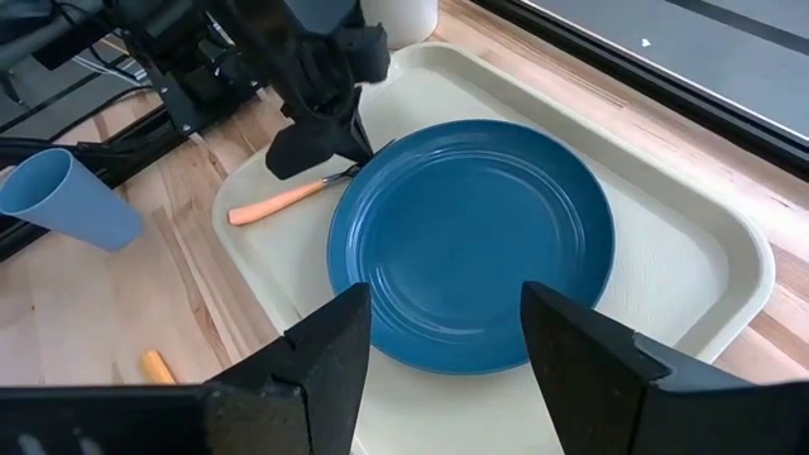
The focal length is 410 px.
Operator: Tell me the sideways offset of the plate near <474, 240> relative to the end effector. In centimetres, please.
Robot: Right by 4.7 cm.
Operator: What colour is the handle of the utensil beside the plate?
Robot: Orange
Operator: Tell me how much farther the gripper must advance to line up with the plate near <474, 240>. In centimetres, please.
Robot: 25.3 cm.
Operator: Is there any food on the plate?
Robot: No, the plate is empty.
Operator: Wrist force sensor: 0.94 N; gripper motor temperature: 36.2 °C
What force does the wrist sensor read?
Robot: 0.94 N
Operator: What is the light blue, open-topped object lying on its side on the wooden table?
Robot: It is a cup.
